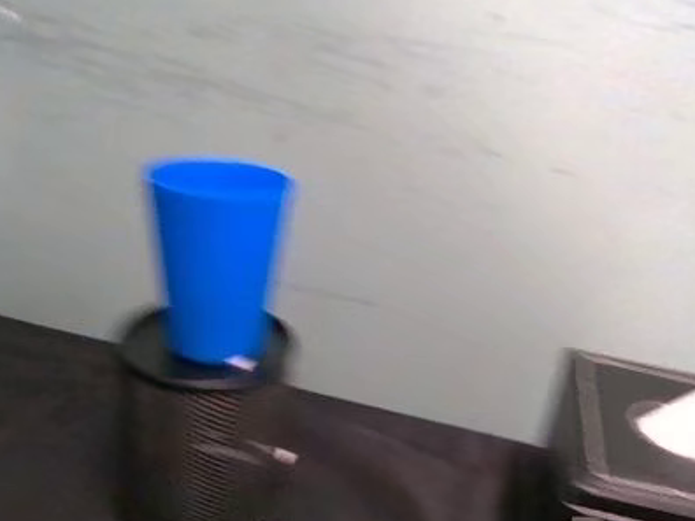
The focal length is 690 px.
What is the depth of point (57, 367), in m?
0.464
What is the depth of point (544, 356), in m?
0.718
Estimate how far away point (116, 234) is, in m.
0.788
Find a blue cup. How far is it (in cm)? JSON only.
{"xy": [222, 209], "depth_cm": 27.5}
